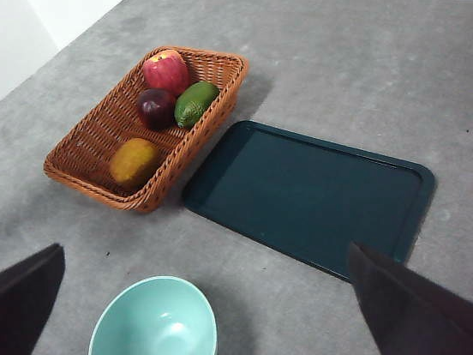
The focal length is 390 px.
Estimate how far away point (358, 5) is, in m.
0.677
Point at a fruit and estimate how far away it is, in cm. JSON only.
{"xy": [134, 159], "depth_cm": 50.0}
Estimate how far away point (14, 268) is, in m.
0.103
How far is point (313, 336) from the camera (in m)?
0.362
